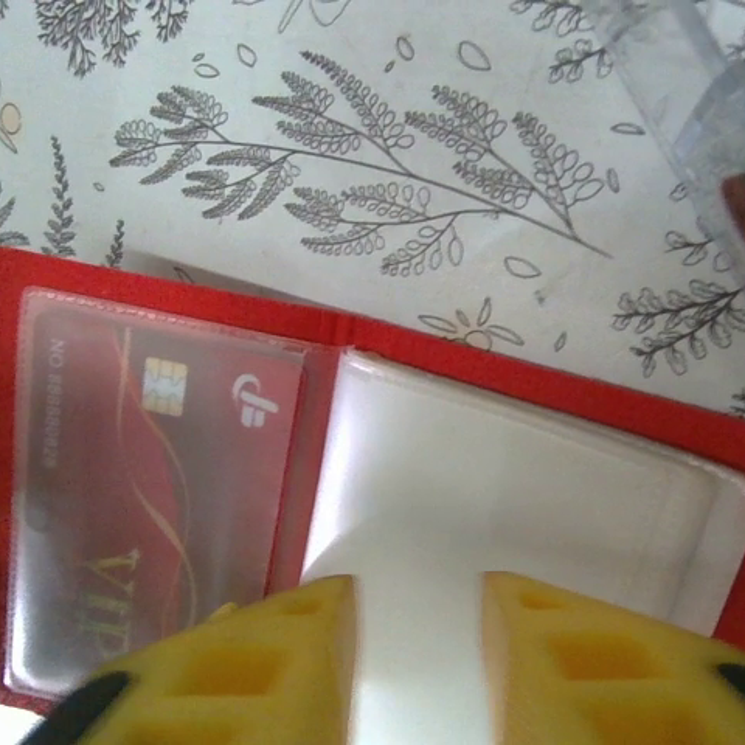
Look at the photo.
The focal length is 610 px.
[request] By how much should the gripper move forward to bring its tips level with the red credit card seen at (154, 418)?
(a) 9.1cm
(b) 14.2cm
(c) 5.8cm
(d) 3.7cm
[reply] (d)
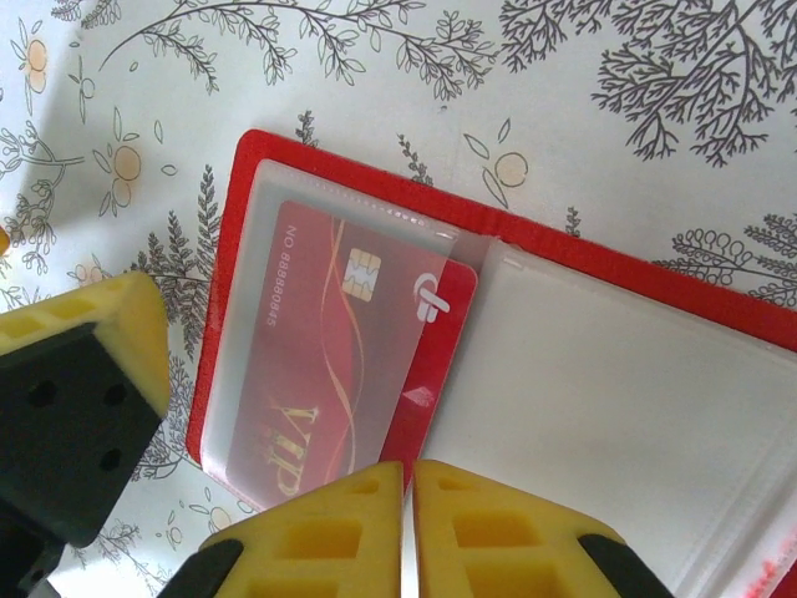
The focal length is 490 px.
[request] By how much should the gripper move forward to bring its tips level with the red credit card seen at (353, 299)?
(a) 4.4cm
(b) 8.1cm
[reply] (a)
